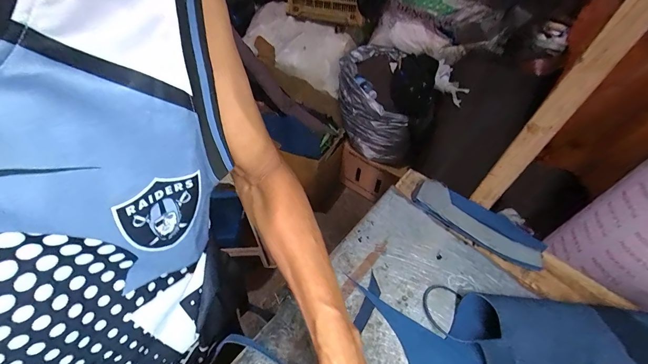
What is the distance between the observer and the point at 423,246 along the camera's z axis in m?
0.523

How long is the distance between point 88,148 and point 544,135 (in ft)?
1.723

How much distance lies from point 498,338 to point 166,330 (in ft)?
1.330

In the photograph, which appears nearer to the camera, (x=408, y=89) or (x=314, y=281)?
(x=314, y=281)

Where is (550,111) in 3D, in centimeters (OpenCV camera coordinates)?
(37.5, -11.7, 51.9)

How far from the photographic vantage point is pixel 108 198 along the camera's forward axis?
8.09 inches

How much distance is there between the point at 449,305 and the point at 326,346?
0.258m

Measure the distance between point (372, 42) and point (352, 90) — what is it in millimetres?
321

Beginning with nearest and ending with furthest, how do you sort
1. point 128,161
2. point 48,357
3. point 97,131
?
1. point 97,131
2. point 128,161
3. point 48,357

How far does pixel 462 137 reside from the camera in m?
1.355

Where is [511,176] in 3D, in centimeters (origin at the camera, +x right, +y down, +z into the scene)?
(30.8, -0.9, 51.6)

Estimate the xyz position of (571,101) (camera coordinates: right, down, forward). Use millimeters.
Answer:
(367, -120, 466)

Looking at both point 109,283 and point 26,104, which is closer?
point 26,104

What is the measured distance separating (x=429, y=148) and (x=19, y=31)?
4.552ft

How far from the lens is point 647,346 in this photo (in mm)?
434

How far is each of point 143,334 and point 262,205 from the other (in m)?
0.167

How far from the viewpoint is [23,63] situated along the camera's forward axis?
0.148 meters

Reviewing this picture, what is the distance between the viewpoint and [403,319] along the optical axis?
449 millimetres

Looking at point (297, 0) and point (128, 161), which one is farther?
point (297, 0)

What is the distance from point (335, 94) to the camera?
5.084 feet

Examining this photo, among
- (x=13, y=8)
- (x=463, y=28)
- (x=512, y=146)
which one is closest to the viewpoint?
(x=13, y=8)

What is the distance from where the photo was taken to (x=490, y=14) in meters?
1.085

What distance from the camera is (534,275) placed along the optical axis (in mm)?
512
